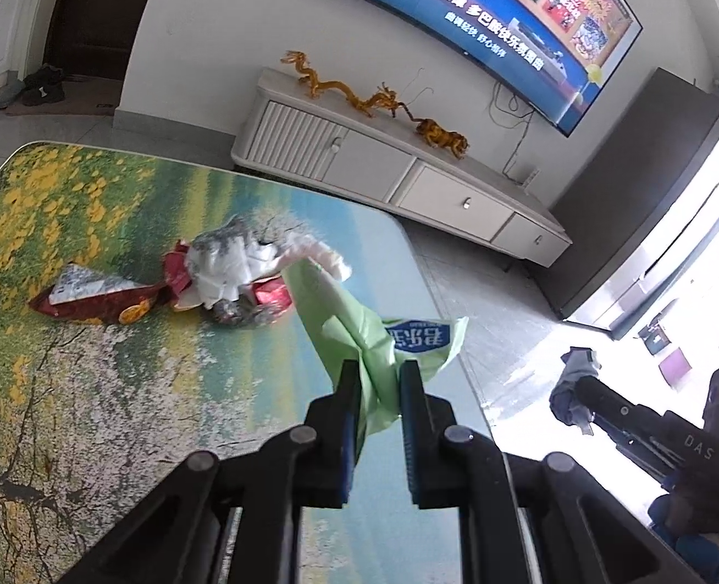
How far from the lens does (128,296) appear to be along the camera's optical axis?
20.0cm

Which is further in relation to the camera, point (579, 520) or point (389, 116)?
point (389, 116)

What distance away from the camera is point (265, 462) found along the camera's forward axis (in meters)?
0.07

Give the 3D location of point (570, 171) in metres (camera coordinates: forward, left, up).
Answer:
(1.693, -1.298, 0.742)

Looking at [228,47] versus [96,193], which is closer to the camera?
[96,193]

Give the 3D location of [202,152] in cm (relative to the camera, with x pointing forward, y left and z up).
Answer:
(122.0, 66.9, 57.6)

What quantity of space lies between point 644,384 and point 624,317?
0.64 meters

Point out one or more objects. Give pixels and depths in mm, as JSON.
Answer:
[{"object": "table", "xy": [110, 378], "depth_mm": 181}, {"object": "dark red snack bag", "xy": [93, 298], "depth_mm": 181}, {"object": "light green wrapper", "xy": [363, 328], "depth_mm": 118}, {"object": "white TV cabinet", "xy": [385, 168], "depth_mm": 1197}]

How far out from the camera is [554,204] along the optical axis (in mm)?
1878

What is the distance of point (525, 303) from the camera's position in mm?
1679

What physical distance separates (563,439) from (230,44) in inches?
78.47

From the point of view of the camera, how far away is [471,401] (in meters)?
0.33

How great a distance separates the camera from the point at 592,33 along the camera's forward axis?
942mm

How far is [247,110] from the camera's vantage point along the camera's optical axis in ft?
3.86

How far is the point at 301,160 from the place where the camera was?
3.621 feet

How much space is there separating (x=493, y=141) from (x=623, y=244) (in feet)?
3.04

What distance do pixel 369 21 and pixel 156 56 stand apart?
0.85 m

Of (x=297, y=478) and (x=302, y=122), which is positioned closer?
(x=297, y=478)
